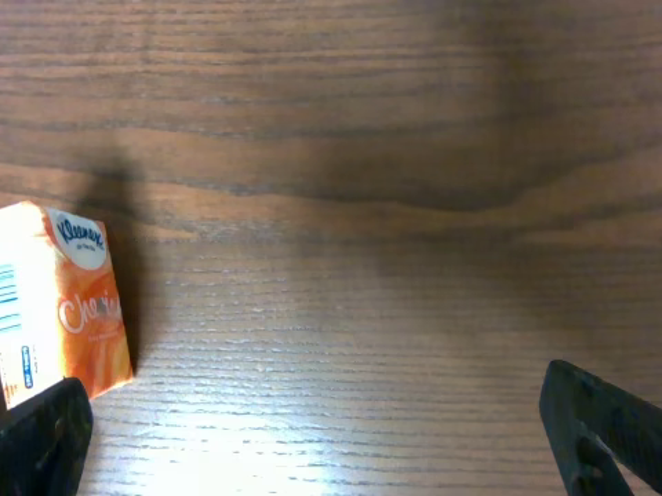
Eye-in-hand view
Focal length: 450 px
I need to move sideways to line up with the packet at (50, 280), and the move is 8.9 centimetres left.
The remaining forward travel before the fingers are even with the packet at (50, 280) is 6.3 centimetres.
